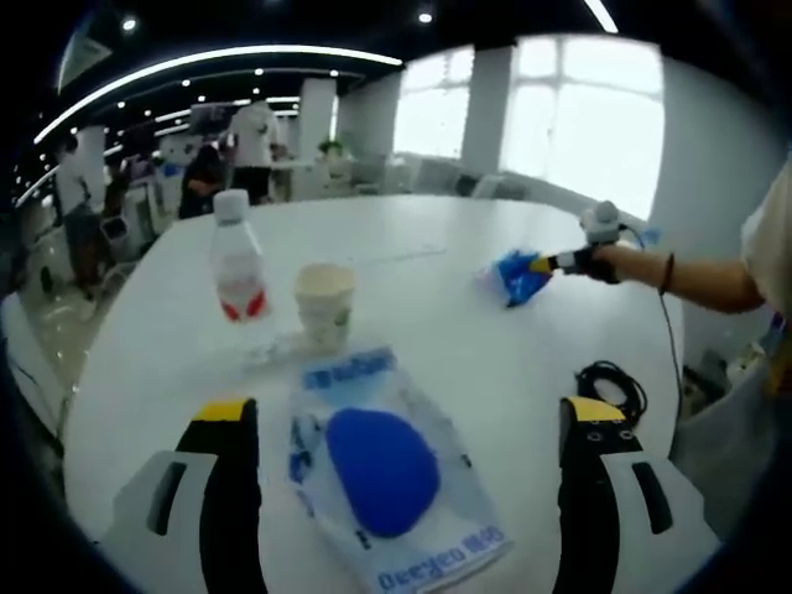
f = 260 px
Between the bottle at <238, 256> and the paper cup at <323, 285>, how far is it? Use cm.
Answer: About 9.2cm
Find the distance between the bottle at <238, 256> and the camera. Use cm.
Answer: About 18.5cm
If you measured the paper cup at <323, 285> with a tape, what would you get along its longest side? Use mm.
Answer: About 96mm
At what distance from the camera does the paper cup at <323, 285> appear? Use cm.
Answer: About 25.4cm
